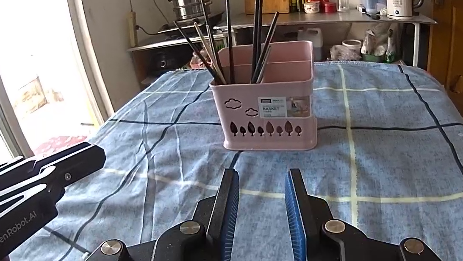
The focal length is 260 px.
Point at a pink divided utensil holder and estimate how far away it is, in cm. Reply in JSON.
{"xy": [269, 115], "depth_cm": 36.9}
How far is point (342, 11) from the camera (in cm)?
146.8
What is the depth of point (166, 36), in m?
1.55
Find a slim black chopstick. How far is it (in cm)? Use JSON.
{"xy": [231, 67], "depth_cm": 38.9}
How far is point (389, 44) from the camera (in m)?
1.46
